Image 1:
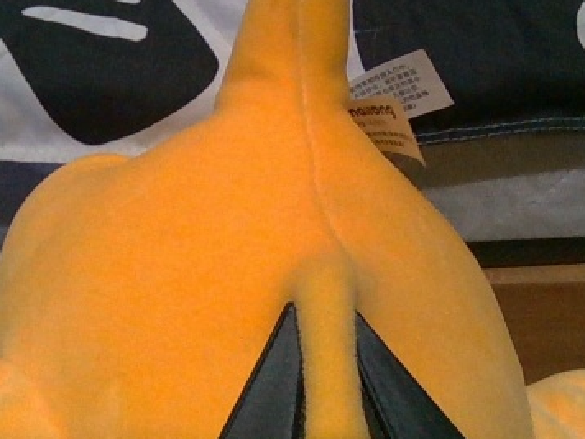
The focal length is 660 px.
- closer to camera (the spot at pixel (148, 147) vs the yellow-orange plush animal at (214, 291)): yellow-orange plush animal at (214, 291)
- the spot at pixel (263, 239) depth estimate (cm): 11.8
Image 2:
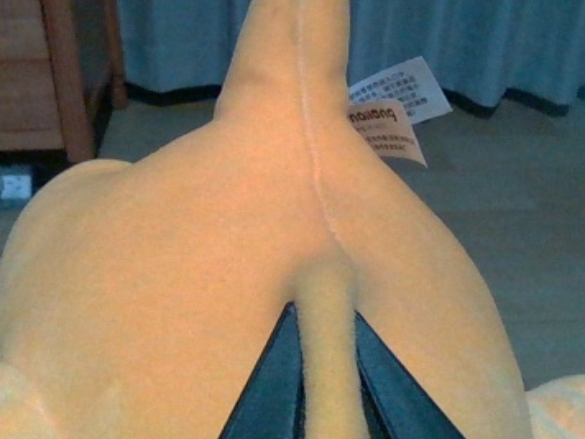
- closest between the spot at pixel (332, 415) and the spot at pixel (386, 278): spot at pixel (332, 415)
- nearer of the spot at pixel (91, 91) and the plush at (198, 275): plush at (198, 275)
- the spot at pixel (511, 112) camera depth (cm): 137.0
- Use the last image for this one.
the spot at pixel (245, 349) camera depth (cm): 11.1
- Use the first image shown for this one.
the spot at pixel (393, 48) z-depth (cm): 24.2
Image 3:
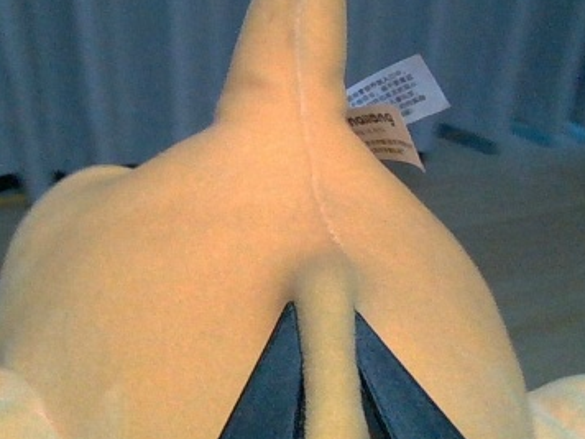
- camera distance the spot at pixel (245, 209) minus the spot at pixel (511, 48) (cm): -101.1
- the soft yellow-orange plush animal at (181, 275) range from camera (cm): 12.6
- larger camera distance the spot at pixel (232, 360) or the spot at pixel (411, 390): spot at pixel (232, 360)
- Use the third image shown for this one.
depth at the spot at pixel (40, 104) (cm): 97.4
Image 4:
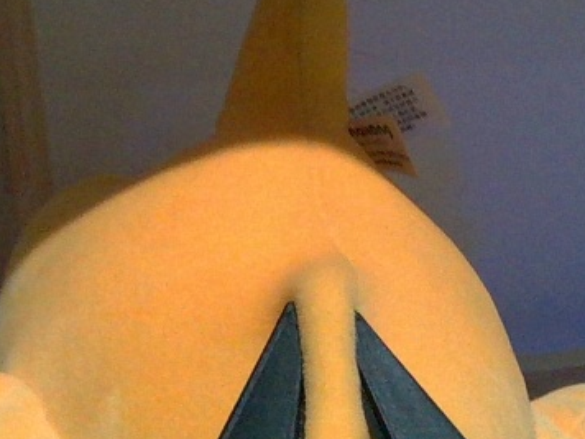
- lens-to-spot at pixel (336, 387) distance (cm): 8.1
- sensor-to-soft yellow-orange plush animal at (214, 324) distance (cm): 10.6
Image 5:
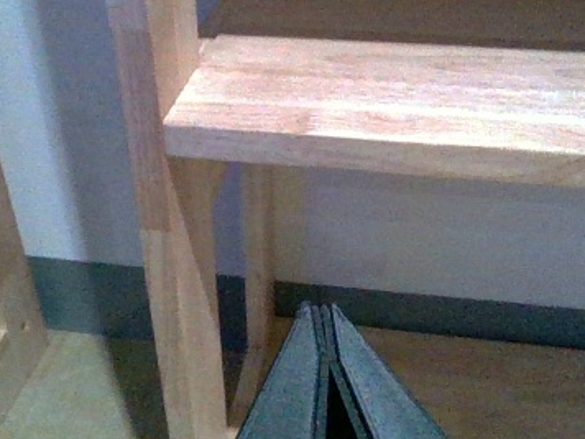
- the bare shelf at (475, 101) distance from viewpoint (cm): 30.9
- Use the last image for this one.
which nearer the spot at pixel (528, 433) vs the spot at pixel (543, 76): spot at pixel (543, 76)
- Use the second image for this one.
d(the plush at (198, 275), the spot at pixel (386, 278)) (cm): 3.6
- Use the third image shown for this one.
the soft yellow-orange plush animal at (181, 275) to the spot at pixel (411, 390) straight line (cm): 6.0
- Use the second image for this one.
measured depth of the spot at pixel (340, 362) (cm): 8.3
